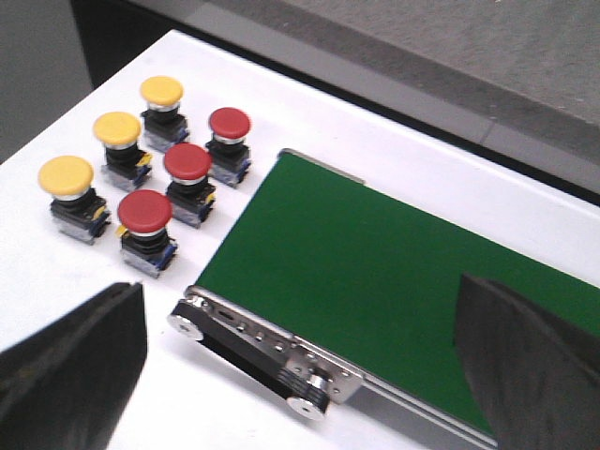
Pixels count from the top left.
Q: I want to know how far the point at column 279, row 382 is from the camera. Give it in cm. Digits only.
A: 32.2
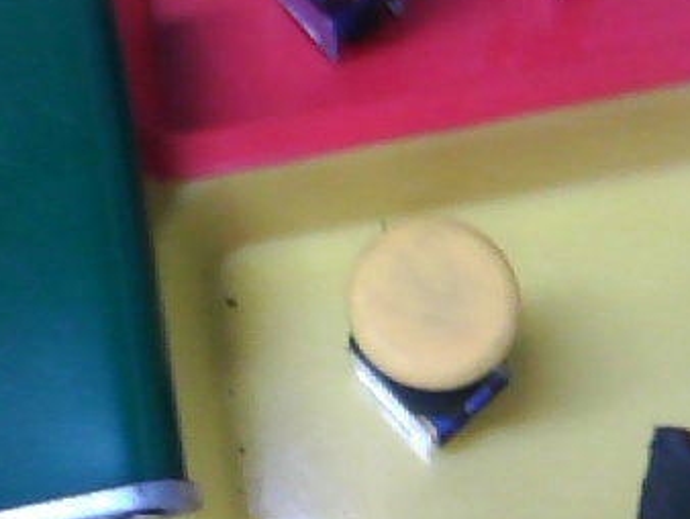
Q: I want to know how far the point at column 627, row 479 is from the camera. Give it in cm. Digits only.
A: 28.0
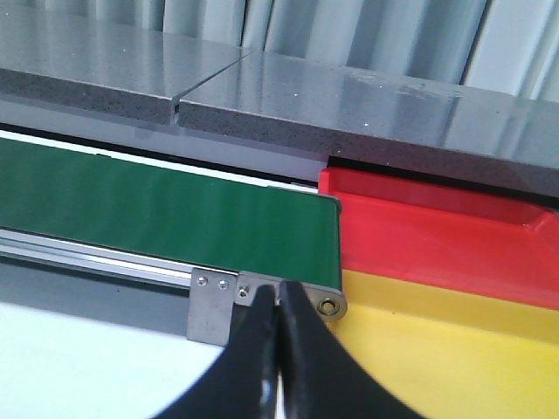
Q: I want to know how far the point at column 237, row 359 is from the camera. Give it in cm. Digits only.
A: 7.8
